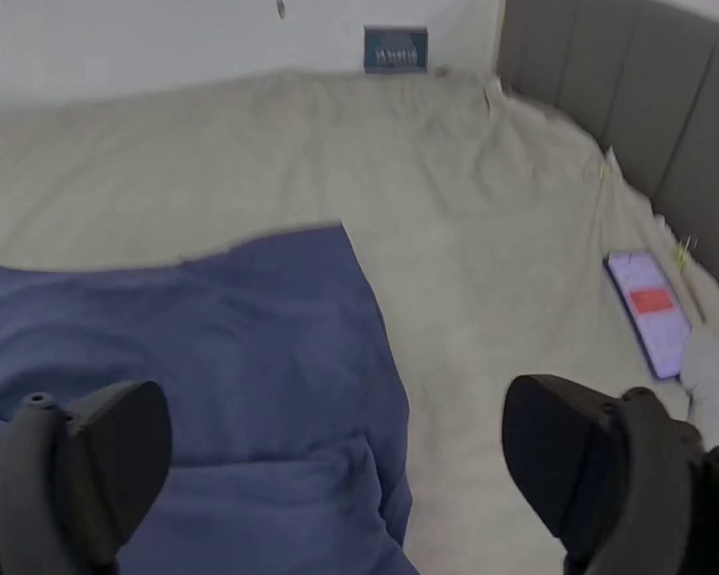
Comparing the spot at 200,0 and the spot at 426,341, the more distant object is the spot at 200,0.
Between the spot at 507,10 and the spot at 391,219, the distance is 72.2 cm.
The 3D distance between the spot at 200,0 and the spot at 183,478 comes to 101.3 cm.
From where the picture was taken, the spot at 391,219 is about 44.5 cm away.
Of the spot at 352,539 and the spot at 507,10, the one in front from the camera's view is the spot at 352,539.
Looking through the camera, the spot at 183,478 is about 24.6 cm away.
